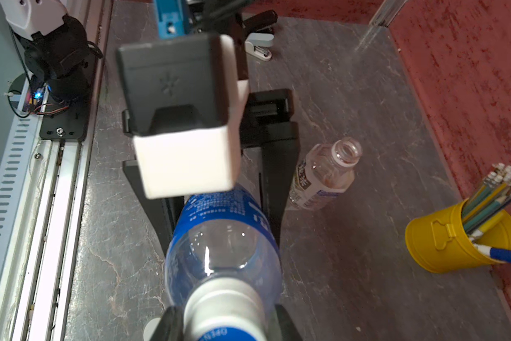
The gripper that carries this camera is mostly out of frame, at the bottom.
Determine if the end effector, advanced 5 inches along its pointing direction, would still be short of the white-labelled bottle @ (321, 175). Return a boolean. true
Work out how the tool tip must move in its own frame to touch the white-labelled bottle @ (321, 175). right by 113 millimetres; down by 69 millimetres; forward by 228 millimetres
